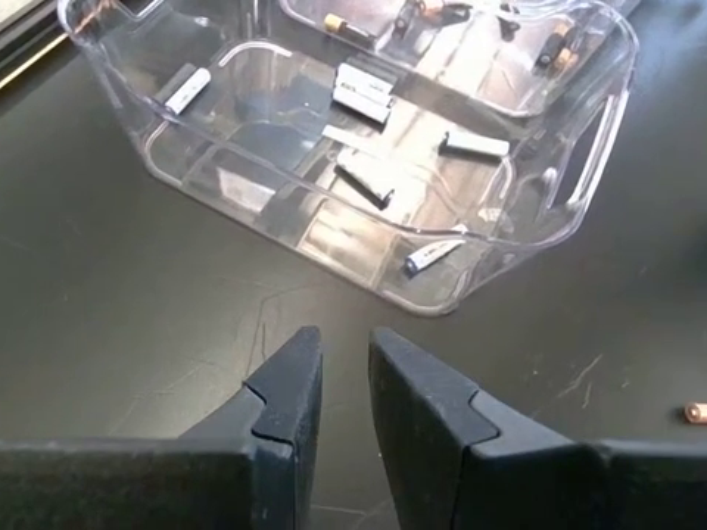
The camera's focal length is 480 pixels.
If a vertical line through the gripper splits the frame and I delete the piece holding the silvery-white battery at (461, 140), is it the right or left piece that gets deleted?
right

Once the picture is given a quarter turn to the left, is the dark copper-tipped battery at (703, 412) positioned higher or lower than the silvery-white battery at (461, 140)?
higher

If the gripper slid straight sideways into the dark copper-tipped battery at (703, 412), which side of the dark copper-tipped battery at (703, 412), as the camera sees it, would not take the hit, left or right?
right

